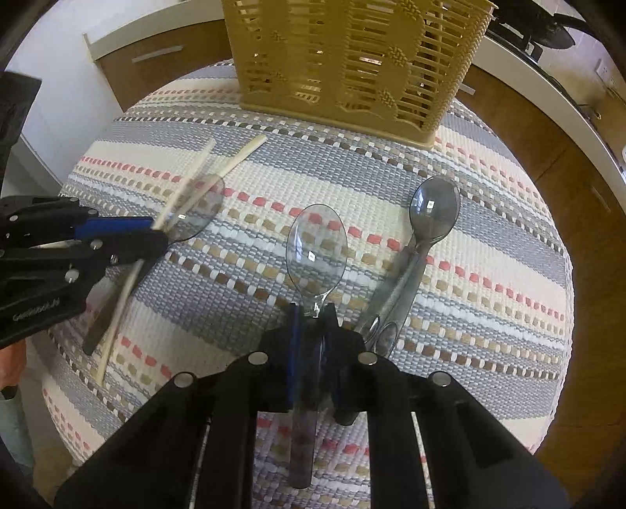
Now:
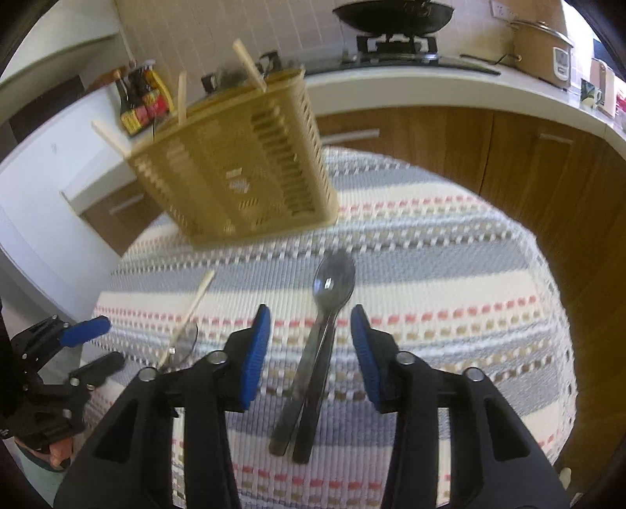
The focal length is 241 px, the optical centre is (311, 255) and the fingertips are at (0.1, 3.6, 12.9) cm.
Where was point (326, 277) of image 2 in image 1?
[428, 199]
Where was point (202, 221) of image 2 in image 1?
[279, 76]
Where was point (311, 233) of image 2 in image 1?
[404, 147]
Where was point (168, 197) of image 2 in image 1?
[255, 36]
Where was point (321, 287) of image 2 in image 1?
[423, 208]
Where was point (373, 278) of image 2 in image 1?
[462, 223]
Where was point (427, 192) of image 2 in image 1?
[512, 171]
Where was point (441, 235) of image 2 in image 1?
[520, 218]
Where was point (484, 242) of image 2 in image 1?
[545, 246]
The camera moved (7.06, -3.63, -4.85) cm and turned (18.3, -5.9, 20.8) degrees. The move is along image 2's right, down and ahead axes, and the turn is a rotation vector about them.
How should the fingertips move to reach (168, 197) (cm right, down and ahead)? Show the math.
Same point in image 1: (255, 36)
Lens distortion: too large to triangulate
Depth by eye ~ 21.2 cm
Right of the camera ~ -14.8 cm
Down from the camera ~ -5.9 cm
Offset = (right, down, depth) - fingertips = (-14.8, -5.9, 21.2) - (0.1, 3.6, 12.9) = (-14.9, -9.5, 8.3) cm
Would closing now pinch that exact spot? no
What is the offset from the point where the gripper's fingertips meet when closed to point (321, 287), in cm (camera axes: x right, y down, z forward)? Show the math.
Same point in image 1: (423, 208)
Lens distortion: small
Without the rotation = (423, 208) rotated by (-18.3, 5.9, -20.8) degrees = (439, 242)
Parallax in x = 439 - 321 = 118 px
Pixels from centre = 439 - 311 = 128 px
Depth = (focal length * move right - pixels from centre * move ahead) / parallax = (241 * 7.06 - 128 * (-4.85)) / 118 = (1701.46 - (-620.8)) / 118 = 2322.26 / 118 = 19.7 cm
Right of the camera = (x - centre x) * depth / focal length = (321 - 311) * 19.7 / 241 = 0.8 cm
Down from the camera = (y - centre y) * depth / focal length = (287 - 255) * 19.7 / 241 = 2.6 cm
Offset = (right, down, depth) - fingertips = (0.8, 2.6, 19.7) - (0.1, 3.6, 12.9) = (0.7, -1.0, 6.8) cm
Would closing now pinch that exact spot? no
